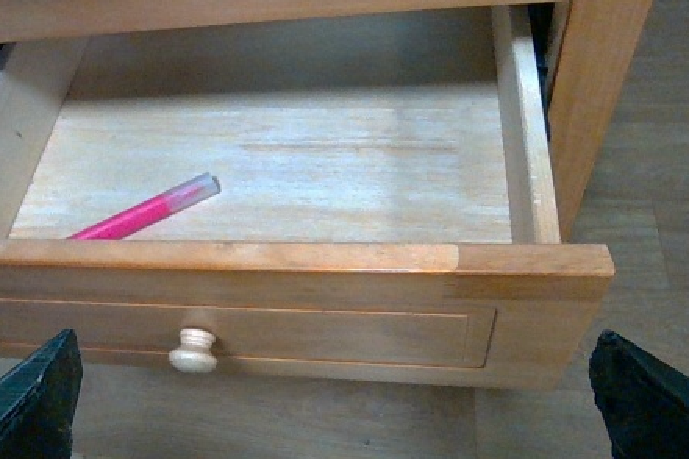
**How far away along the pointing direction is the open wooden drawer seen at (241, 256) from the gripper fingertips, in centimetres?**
Close to 13.8 centimetres.

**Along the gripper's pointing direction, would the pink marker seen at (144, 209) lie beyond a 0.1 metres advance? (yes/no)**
yes

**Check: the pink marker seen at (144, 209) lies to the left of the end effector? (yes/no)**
yes

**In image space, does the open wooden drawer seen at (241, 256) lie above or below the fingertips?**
The open wooden drawer seen at (241, 256) appears above the fingertips in the picture.

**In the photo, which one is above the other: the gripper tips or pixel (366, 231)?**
In the photo, pixel (366, 231) is above the gripper tips.

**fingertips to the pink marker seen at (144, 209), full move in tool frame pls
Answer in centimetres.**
The hand-frame displacement from the fingertips to the pink marker seen at (144, 209) is 9.4 centimetres to the left, 13.8 centimetres down and 27.9 centimetres forward.

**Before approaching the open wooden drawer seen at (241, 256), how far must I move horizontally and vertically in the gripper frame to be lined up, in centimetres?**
It's 2.1 centimetres to the left and 7.7 centimetres down.

